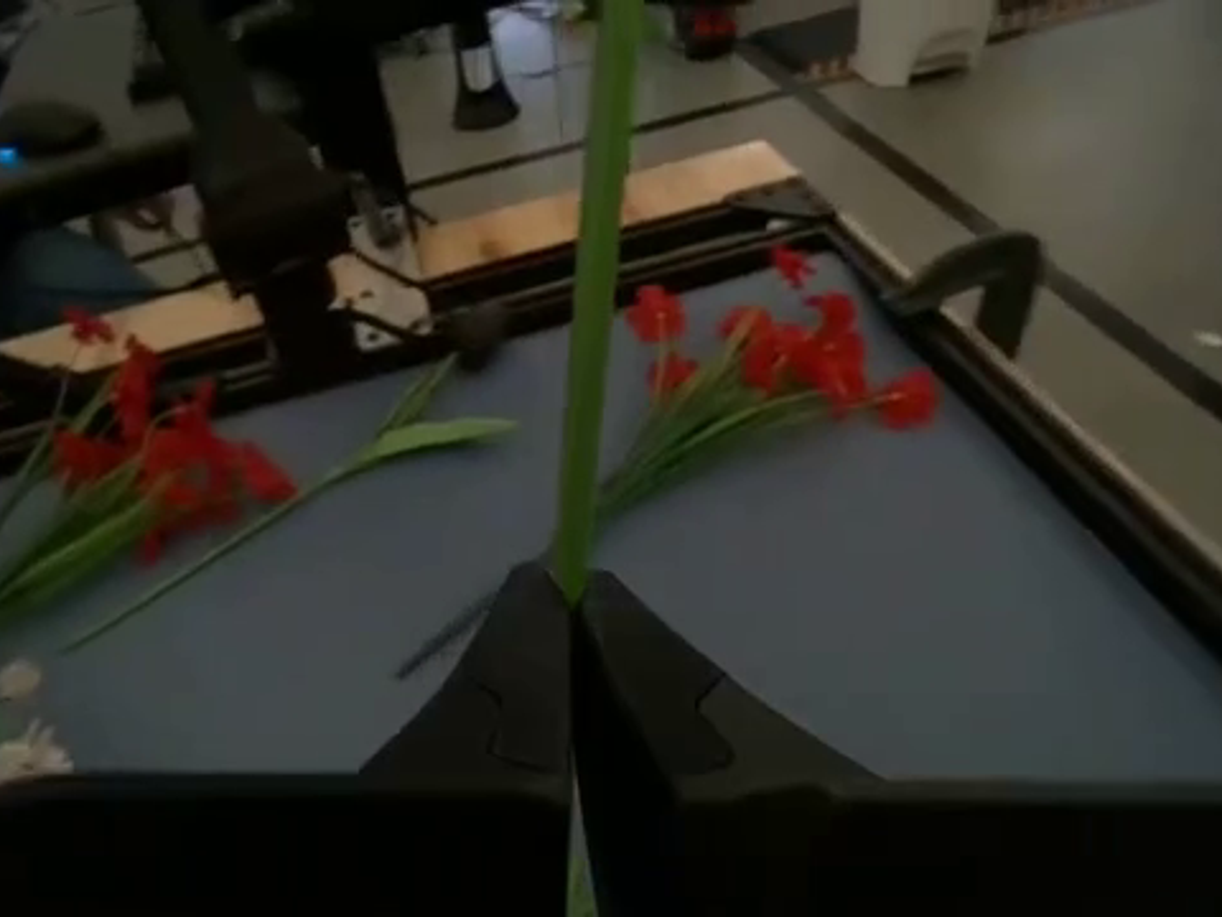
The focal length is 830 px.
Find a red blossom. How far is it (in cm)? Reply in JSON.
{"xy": [907, 398], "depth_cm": 46.2}
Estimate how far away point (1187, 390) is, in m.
1.55
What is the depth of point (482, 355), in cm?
55.3
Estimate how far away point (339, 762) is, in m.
0.37
